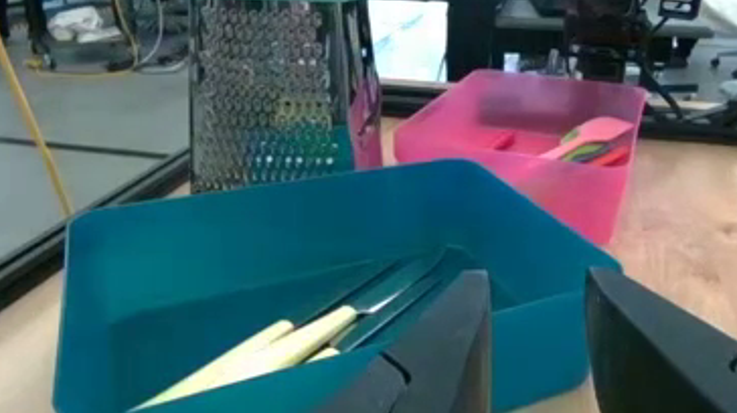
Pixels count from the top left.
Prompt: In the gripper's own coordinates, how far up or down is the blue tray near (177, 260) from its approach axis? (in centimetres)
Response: Go 12.6 centimetres down.

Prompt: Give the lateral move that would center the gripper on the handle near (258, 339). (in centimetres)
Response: Estimate: 12.3 centimetres to the left.

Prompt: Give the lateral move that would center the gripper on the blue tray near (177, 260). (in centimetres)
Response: Estimate: 18.7 centimetres to the left.

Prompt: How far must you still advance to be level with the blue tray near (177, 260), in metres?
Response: 0.256 metres forward.

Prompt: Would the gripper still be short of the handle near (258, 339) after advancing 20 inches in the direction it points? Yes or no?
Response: no

